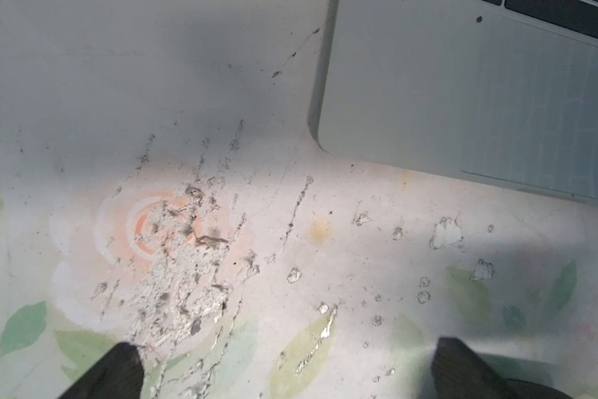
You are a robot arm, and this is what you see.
* **gripper advance to level with the trackpad at (563, 100):** 13.1 cm.
* **L/R offset to the trackpad at (563, 100):** Right: 16.6 cm.
* **the laptop at (553, 19) from fingertips, gripper axes:** Right: 15.5 cm, up: 6.5 cm and forward: 14.6 cm.
